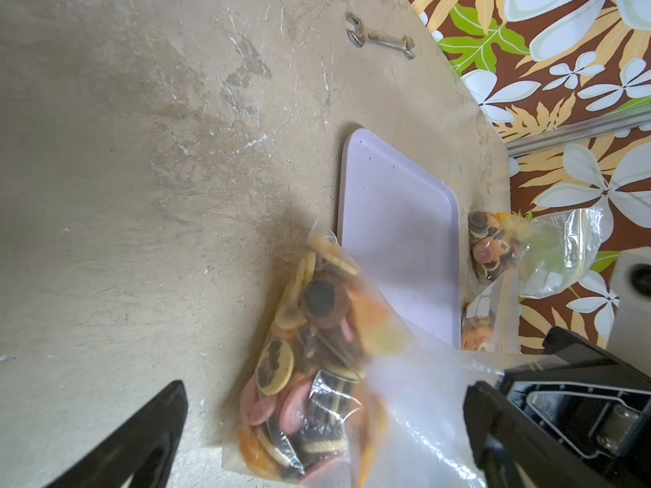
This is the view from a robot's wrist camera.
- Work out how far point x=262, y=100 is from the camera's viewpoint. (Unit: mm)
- Close to 223 mm.
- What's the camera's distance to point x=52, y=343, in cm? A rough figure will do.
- The camera is 14 cm from point x=52, y=343.
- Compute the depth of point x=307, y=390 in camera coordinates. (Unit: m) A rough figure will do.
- Somewhere near 0.16 m.
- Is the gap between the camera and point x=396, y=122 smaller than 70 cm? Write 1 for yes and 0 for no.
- 1
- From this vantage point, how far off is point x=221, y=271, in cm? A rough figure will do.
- The depth is 19 cm.
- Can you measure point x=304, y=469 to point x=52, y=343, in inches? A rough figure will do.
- ~5 in
